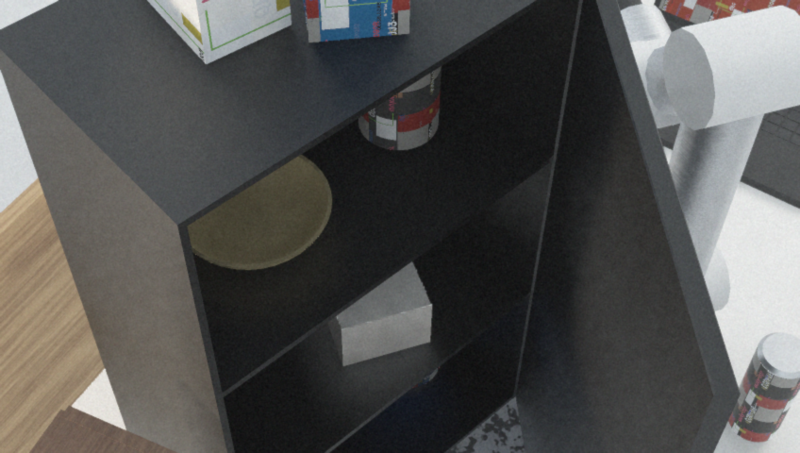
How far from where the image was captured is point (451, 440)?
1195mm

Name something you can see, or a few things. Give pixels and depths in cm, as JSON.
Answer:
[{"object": "can", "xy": [767, 388], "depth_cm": 112.5}]

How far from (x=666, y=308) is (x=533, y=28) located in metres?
0.29

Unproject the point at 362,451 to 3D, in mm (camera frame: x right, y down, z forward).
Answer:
(-38, 230, 1186)

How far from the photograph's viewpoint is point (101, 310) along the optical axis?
0.93m

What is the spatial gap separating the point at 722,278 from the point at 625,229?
47.1 centimetres

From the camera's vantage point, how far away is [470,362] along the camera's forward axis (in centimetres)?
125.5

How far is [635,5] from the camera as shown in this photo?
111.7cm

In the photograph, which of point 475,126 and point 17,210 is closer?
point 475,126

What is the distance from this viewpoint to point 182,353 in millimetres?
796

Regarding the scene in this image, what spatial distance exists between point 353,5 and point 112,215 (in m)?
0.20

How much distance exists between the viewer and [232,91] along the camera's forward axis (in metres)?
0.72

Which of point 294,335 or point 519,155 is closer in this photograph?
point 294,335

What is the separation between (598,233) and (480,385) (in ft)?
1.51

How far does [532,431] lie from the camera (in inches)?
44.76

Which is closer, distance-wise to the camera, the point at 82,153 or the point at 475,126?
the point at 82,153

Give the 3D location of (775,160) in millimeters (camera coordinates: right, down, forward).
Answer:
(467, -81, 1439)

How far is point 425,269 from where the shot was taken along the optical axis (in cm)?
110.0
